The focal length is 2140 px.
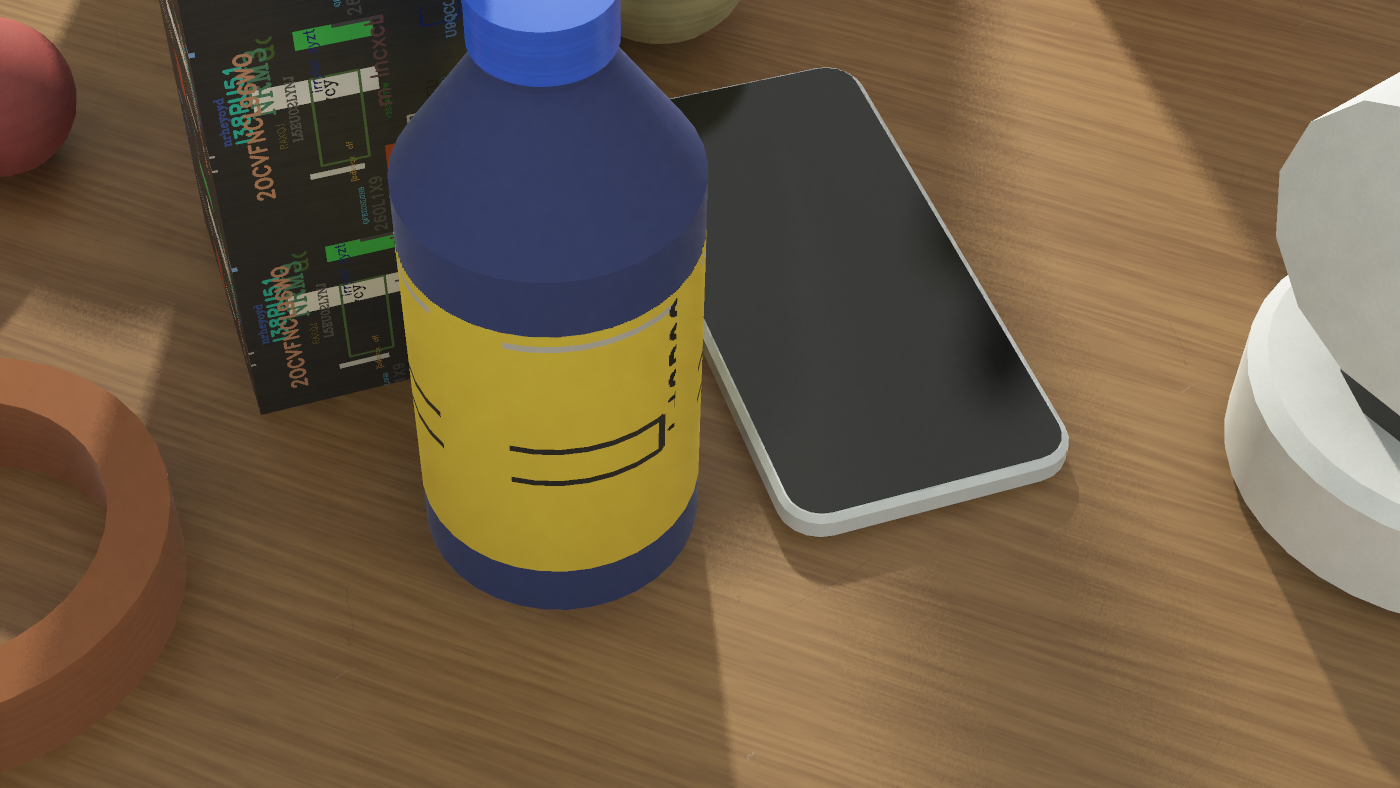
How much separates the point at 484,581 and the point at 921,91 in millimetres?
215

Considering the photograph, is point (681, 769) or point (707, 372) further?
point (707, 372)

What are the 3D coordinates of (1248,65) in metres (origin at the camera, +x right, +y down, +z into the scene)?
(0.162, -0.097, 0.633)

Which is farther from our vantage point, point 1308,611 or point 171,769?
point 1308,611

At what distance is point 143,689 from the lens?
1.576 ft

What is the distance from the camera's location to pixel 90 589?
46.9 cm

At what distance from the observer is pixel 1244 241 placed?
58.4cm

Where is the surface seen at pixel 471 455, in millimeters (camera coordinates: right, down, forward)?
(-49, 13, 463)

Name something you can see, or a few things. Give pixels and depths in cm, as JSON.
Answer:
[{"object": "bottle", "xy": [553, 306], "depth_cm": 42.1}]

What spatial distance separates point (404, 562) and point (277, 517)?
0.03 m

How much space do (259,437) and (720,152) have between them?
0.15 meters

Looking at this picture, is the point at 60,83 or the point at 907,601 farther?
the point at 60,83

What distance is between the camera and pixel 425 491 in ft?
1.64

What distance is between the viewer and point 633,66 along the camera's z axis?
42.4 cm

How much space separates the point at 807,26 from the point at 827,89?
0.04 m

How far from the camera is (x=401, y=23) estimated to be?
460 mm

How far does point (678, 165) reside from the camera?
0.43 metres

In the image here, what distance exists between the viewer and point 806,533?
511 mm
